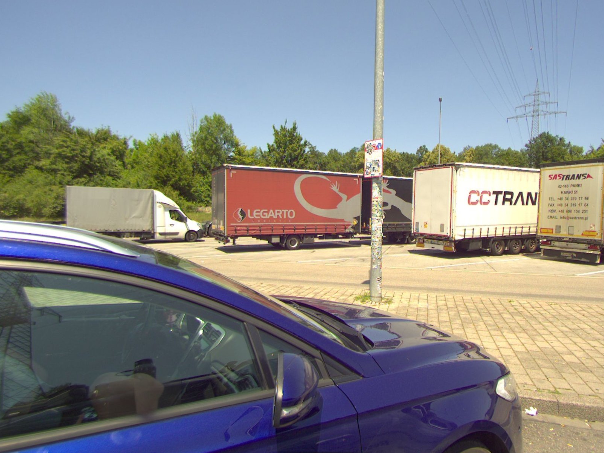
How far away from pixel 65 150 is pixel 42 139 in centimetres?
1007

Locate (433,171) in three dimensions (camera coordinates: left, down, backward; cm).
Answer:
(-588, -236, -1627)

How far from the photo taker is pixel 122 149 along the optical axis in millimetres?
46469

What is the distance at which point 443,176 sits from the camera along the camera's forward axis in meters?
15.7

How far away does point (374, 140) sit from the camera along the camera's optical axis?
636 cm

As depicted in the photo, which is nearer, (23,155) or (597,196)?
(597,196)

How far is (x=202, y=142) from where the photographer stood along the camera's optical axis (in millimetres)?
43958

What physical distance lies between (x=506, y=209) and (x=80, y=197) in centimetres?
2223

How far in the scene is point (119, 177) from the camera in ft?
128

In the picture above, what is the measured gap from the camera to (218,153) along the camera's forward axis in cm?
4129

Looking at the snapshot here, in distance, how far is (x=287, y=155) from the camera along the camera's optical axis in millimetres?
44444

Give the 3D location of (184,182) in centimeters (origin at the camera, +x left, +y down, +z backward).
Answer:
(1185, -426, -3850)

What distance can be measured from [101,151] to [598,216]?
43330 mm

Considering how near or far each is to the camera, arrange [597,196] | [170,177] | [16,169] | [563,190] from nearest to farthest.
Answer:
[597,196]
[563,190]
[170,177]
[16,169]

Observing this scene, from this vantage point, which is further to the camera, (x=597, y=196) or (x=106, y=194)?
(x=106, y=194)

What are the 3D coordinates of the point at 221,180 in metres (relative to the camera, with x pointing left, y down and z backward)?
(3.69, -2.04, -17.57)

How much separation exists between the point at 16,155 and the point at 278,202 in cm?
3721

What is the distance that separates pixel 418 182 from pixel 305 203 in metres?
5.81

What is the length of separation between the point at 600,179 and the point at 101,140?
48598 millimetres

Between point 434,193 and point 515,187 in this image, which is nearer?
point 434,193

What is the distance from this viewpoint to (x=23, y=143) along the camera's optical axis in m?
47.5

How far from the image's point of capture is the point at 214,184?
18.3 metres

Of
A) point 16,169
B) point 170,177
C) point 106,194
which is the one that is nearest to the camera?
point 106,194
